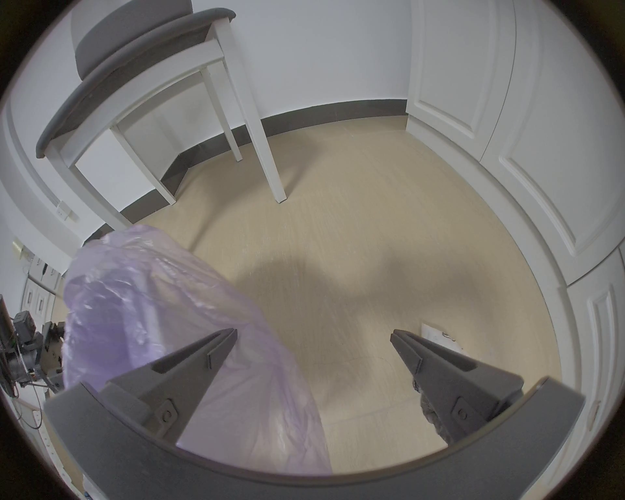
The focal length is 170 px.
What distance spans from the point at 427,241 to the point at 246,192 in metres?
0.513

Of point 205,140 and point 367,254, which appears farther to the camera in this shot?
point 205,140

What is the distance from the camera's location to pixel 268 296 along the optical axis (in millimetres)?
315

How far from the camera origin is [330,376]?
230 millimetres

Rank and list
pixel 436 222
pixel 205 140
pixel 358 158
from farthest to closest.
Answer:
pixel 205 140 > pixel 358 158 > pixel 436 222

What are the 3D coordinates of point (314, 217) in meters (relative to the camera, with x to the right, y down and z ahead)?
(0.005, -0.078, 0.398)

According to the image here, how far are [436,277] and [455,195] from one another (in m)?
0.284

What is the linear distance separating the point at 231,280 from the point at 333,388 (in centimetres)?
28.7

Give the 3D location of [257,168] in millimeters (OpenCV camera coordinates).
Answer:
(-196, -297, 560)

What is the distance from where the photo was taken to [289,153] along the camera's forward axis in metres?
0.581

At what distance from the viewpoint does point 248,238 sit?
15.60 inches

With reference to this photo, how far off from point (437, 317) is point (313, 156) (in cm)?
58.3

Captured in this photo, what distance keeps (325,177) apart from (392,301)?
1.243ft

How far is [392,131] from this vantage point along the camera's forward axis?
60.2 centimetres

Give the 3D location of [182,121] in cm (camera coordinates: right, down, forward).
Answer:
(-57.8, -57.3, 51.8)

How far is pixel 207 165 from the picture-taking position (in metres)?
0.667

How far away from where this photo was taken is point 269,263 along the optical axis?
35.1 centimetres

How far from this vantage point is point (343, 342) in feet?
0.838

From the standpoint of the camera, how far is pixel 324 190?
44.5cm

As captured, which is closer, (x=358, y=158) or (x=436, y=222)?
(x=436, y=222)

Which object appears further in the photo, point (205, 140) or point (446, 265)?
point (205, 140)

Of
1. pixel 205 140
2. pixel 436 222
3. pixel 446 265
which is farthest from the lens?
pixel 205 140

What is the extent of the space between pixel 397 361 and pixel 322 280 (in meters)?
0.194
